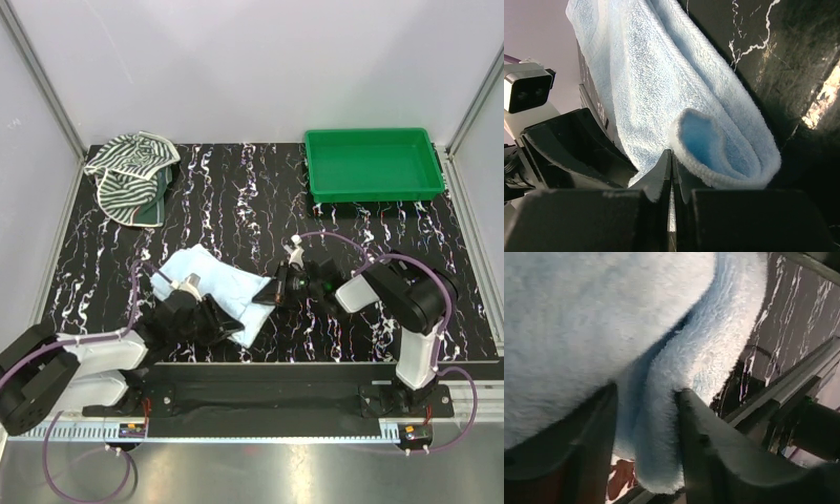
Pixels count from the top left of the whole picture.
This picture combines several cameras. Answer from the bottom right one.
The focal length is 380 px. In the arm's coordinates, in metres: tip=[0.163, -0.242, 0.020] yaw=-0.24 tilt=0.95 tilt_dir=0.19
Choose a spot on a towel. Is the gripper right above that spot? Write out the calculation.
Towel: pixel (661, 433)
Going straight down, the gripper lands at: (643, 396)
Error right in the image ≈ -0.007 m (as if seen from straight overhead; perspective puts the point's pixel right of the landing spot)
Error up in the image ≈ -0.006 m
Image right, in the arm's axes = (cos(yaw), sin(yaw)) = (cos(-0.24), sin(-0.24)) = (0.971, -0.238)
Image up, in the arm's axes = (-sin(yaw), cos(yaw)) = (0.238, 0.971)
Move = error right * image right + error up * image up = -0.007 * (0.971, -0.238) + (-0.006) * (0.238, 0.971) = (-0.008, -0.004) m
Target = tip + move = (0.163, -0.242) + (-0.008, -0.004) = (0.155, -0.246) m
Distance to move = sqrt((-0.008)^2 + (-0.004)^2) = 0.009 m
Lined up (within 0.02 m)? 0.009 < 0.02, so yes
